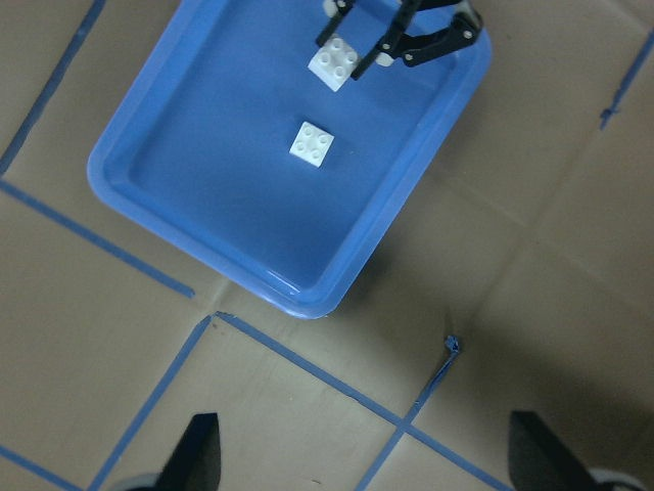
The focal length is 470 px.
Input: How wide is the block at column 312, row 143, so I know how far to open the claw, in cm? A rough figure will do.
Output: 3 cm.
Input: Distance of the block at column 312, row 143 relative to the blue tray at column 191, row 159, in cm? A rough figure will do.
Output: 12 cm.
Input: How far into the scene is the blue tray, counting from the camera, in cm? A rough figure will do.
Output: 47 cm.
